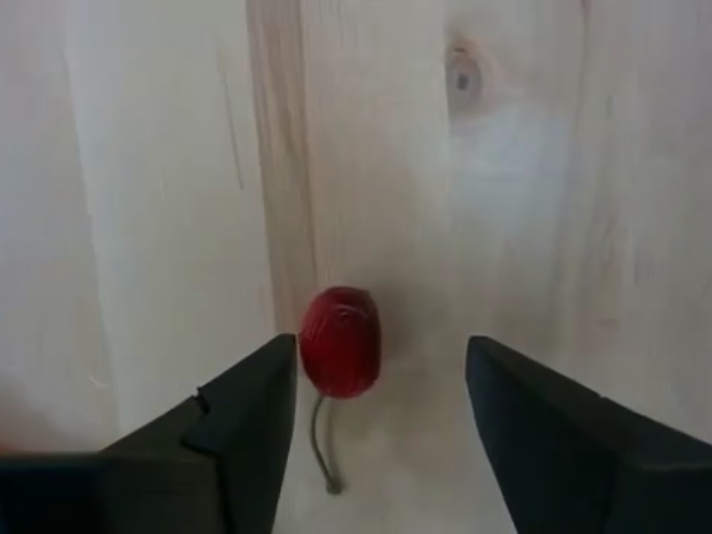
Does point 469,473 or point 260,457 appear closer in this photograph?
point 260,457

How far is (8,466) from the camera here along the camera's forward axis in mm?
33

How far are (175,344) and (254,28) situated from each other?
78 millimetres

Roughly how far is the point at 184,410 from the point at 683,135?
117 mm

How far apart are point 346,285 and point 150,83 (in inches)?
2.61

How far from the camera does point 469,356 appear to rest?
10.6 cm

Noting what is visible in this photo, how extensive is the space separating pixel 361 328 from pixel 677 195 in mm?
78

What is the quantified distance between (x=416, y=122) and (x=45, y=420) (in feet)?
0.400

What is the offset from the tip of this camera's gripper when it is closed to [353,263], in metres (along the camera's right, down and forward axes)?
(-0.007, -0.021, 0.006)

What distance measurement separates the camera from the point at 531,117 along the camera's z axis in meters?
0.110

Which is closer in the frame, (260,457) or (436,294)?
(260,457)

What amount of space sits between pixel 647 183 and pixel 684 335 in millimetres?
37

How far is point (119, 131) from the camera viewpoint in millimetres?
113

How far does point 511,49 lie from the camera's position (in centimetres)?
10.8

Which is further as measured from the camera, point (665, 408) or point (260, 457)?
point (665, 408)

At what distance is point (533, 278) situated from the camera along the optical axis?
0.374 ft

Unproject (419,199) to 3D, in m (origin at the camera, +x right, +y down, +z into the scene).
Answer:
(0.015, -0.016, 0.113)

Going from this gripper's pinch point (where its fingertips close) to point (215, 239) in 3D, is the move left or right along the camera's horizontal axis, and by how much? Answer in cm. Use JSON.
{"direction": "left", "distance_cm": 4.0}

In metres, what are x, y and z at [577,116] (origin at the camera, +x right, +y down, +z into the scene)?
(0.050, -0.034, 0.109)

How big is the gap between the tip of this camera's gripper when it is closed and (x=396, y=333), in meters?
0.009

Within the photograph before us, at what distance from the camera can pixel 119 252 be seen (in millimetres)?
117

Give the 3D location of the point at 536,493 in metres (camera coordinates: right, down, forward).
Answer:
(0.029, 0.036, 0.078)

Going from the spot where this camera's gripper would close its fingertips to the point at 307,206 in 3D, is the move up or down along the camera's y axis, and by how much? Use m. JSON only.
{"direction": "up", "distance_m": 0.034}

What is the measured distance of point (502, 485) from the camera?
9.0 centimetres

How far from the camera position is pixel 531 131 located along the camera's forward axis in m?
0.110
